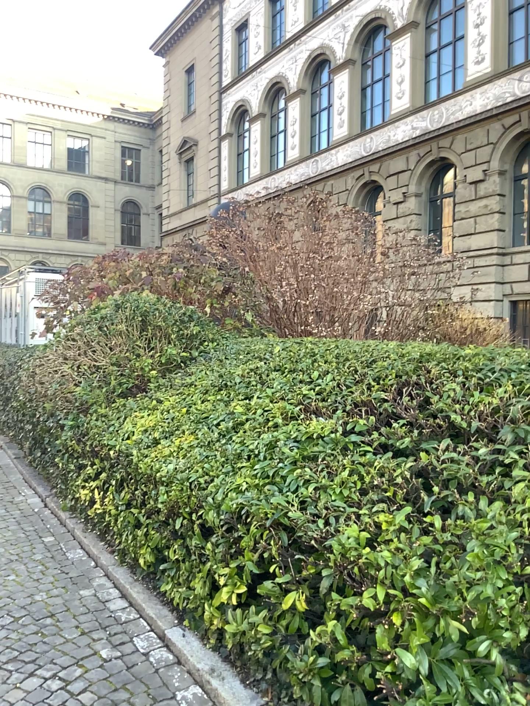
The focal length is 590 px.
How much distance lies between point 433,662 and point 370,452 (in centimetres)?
105

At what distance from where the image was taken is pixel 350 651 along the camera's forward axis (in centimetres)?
217

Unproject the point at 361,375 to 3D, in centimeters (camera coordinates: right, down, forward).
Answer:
(63, 19, 375)

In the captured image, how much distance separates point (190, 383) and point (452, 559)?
10.6ft

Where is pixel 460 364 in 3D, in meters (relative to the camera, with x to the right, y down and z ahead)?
(1.11, 0.11, 3.31)

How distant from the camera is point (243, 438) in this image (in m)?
3.51

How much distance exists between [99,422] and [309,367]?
1911 mm

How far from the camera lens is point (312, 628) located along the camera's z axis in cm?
237

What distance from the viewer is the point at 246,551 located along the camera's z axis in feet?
8.94

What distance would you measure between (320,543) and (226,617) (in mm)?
725

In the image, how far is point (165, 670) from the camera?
9.21 ft

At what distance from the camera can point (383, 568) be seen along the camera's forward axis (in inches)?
82.0

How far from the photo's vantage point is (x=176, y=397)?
4.64m

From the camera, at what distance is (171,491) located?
11.3ft

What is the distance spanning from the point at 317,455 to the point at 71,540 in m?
2.50

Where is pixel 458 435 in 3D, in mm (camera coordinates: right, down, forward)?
(875, 408, 2639)

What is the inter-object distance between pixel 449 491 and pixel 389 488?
0.29 metres

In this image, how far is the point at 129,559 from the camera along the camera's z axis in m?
3.93
